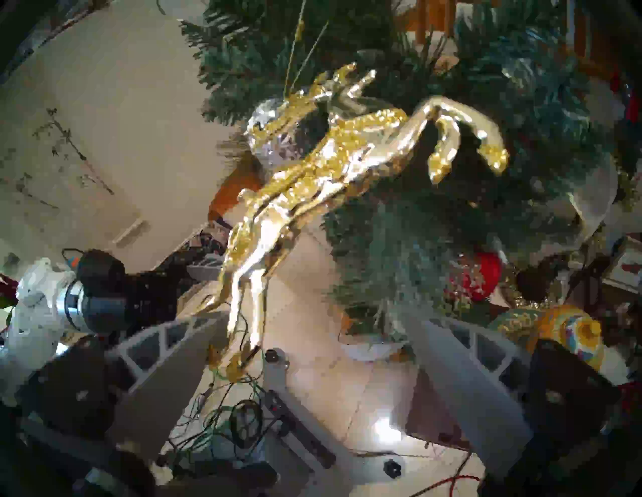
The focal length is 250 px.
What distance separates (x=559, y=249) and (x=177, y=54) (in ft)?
4.997

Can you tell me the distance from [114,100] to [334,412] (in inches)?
68.24

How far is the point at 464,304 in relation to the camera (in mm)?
214

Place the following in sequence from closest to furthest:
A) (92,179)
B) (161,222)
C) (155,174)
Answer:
1. (92,179)
2. (155,174)
3. (161,222)

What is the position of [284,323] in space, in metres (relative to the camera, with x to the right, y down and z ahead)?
(-0.176, 0.420, 1.304)

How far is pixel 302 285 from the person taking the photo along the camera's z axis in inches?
55.02

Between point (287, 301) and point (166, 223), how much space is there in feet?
2.961

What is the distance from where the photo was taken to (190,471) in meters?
0.671

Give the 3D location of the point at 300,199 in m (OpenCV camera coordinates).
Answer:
(-0.006, -0.019, 0.098)

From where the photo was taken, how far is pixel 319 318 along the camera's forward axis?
4.226 ft

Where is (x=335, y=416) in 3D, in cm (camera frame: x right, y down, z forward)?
(8.3, 74.2, 99.6)

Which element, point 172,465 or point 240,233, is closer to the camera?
point 240,233

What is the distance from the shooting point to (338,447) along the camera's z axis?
2.776 feet

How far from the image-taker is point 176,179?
4.487 ft

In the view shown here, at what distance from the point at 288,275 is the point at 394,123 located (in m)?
1.390

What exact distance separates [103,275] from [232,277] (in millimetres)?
177

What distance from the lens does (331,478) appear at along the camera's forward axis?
0.779 m

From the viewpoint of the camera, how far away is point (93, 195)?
106.1 centimetres

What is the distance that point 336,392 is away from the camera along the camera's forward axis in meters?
1.058

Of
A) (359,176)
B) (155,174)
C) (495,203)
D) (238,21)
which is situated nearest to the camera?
(359,176)

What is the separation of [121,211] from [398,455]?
5.831ft

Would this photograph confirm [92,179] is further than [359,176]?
Yes

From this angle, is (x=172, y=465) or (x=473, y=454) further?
(x=473, y=454)
